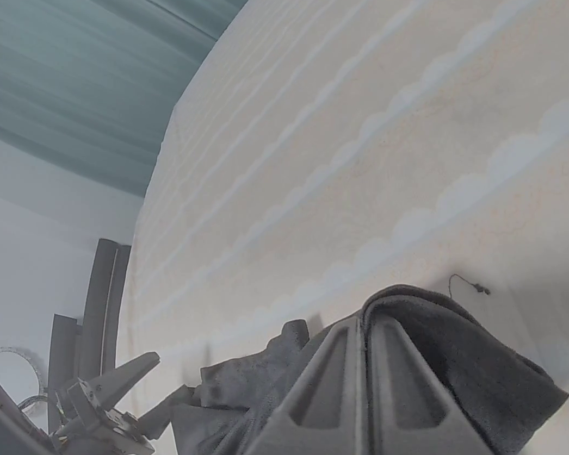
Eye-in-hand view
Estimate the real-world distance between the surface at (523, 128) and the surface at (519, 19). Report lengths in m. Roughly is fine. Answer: about 0.07 m
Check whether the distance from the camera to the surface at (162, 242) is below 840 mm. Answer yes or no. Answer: yes
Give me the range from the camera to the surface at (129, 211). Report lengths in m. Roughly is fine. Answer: about 2.37 m
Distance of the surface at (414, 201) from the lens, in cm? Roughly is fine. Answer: about 13 cm
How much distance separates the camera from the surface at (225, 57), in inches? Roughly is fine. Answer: about 27 in
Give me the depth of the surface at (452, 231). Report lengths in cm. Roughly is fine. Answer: about 11 cm
